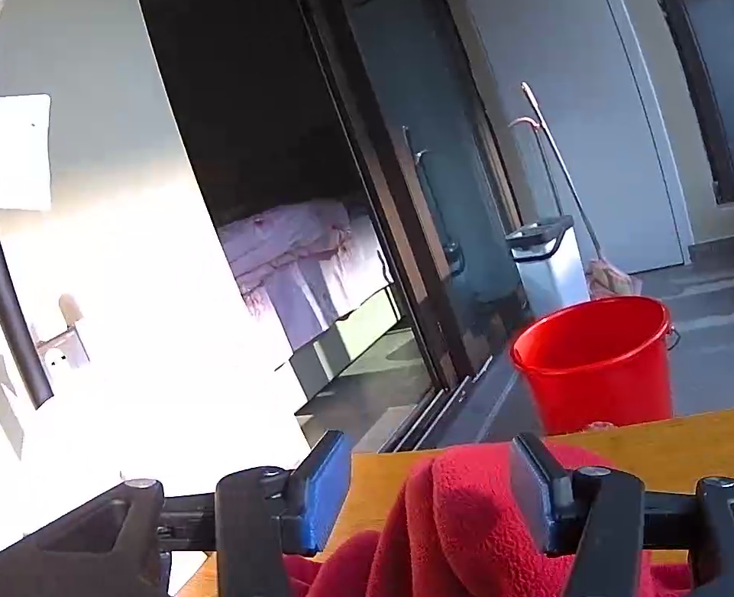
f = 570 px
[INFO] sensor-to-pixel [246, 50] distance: 1.56 m
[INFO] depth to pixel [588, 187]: 2.22 m
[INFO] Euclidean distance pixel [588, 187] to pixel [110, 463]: 2.21 m
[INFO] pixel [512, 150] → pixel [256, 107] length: 1.15 m
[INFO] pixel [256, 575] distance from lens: 0.07 m
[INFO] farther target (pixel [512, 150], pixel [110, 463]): pixel [512, 150]
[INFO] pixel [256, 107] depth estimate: 1.68 m
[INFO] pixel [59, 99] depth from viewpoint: 0.72 m
